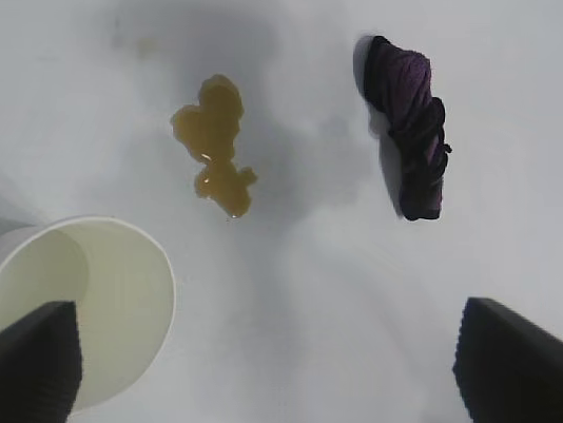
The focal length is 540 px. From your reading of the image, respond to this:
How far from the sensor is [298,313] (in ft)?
1.106

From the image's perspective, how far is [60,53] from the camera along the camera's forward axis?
0.240 metres

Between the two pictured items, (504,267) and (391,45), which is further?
(504,267)

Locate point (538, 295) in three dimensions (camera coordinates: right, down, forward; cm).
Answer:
(24.0, 7.9, 51.5)

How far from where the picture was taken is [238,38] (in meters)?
0.296

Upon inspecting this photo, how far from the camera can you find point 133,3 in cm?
25.9

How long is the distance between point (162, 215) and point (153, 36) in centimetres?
8.9

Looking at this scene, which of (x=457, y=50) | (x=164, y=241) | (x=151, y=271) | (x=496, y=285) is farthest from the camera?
(x=496, y=285)

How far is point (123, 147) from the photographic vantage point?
0.854ft

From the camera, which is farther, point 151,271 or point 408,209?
point 408,209

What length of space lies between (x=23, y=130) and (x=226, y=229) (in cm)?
11.4

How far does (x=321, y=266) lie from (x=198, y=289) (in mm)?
88

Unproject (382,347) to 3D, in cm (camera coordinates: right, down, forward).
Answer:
(7.1, 9.6, 38.7)

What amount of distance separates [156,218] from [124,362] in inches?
3.61

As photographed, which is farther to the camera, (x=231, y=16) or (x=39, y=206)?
(x=231, y=16)

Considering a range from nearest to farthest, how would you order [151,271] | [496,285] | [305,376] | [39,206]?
[151,271]
[39,206]
[305,376]
[496,285]

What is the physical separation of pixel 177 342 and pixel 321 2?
0.216m

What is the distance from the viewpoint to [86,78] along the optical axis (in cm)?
24.8

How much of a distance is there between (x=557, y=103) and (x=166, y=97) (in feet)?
1.319

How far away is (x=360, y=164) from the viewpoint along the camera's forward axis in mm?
360

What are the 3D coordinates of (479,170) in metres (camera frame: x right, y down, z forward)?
(0.160, -0.033, 0.443)

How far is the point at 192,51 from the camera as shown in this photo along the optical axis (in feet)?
0.917

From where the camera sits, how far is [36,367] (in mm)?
101
